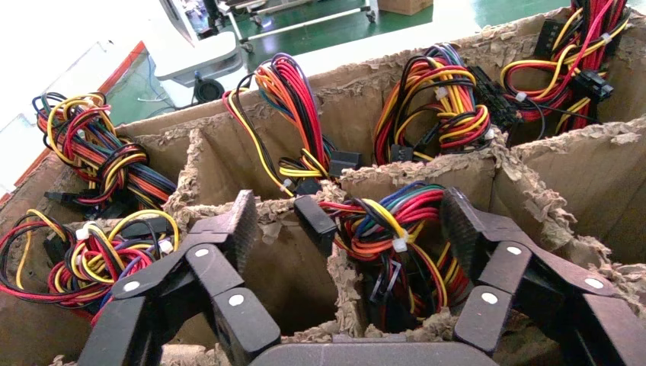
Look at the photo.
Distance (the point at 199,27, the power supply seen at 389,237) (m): 3.946
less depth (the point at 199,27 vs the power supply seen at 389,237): power supply seen at 389,237
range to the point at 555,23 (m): 0.198
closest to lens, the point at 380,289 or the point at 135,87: point at 380,289
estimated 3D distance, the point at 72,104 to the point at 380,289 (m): 0.224
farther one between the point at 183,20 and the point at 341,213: point at 183,20
